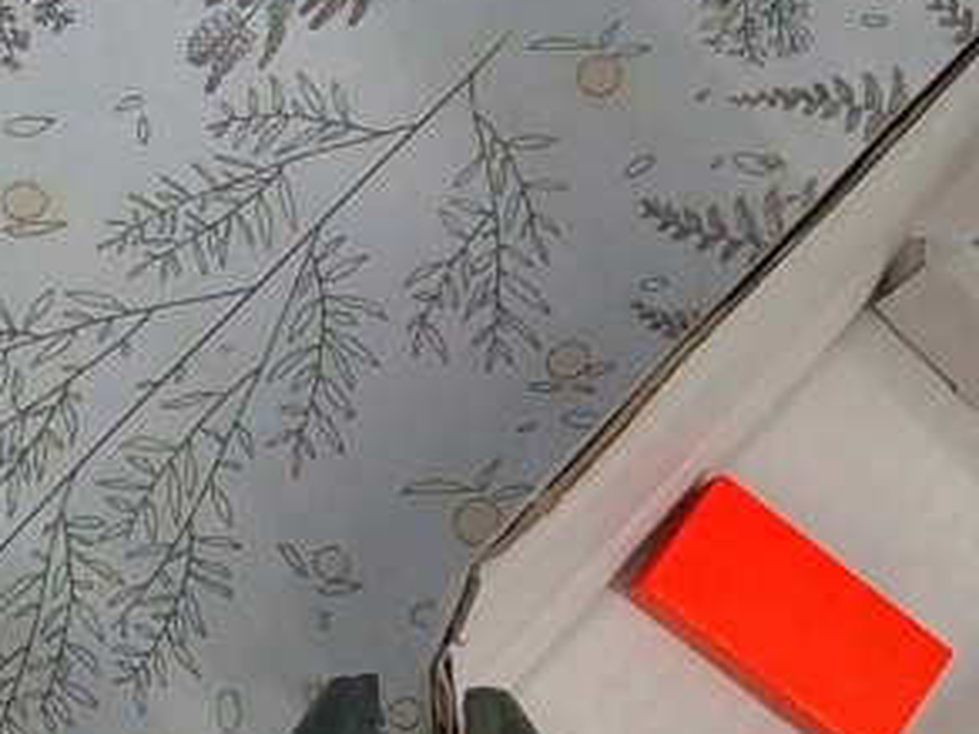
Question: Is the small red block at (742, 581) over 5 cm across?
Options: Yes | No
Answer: No

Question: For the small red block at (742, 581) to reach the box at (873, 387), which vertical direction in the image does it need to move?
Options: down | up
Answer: up

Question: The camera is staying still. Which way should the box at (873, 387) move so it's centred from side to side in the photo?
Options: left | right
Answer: left

